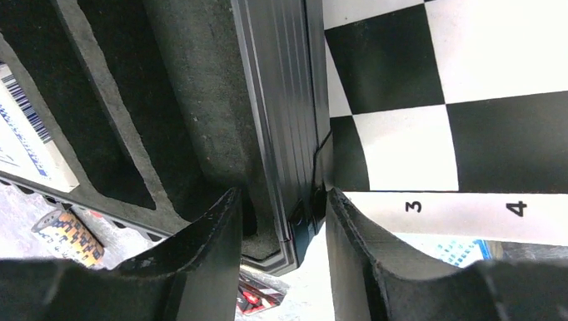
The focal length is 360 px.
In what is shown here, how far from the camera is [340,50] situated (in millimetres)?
136

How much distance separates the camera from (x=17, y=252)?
2.245ft

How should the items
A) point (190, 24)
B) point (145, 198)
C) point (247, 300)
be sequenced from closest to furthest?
point (190, 24) < point (145, 198) < point (247, 300)

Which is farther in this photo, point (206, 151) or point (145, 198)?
point (145, 198)

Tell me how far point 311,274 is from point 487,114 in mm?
162

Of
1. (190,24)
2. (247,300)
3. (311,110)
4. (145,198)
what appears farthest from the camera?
(247,300)

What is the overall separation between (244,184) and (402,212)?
0.082 metres

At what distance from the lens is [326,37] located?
0.135 m

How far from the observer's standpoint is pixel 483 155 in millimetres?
136

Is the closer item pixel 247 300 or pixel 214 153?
pixel 214 153

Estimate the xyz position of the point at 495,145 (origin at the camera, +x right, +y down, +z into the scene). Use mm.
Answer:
(78, -6, 131)

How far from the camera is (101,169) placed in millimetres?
174

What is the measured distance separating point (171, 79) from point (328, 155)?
2.71 inches

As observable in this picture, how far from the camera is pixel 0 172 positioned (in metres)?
0.218

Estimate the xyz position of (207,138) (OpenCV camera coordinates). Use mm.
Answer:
(-29, -8, 136)

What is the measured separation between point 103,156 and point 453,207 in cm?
16.3

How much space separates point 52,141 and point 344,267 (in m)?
0.148

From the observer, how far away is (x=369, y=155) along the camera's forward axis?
161 mm

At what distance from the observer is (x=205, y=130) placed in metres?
0.134

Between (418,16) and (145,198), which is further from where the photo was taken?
(145,198)

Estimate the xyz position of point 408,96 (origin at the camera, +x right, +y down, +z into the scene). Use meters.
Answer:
(0.047, -0.024, 0.135)

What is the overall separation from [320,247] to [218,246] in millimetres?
141

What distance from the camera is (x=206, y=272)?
78 mm
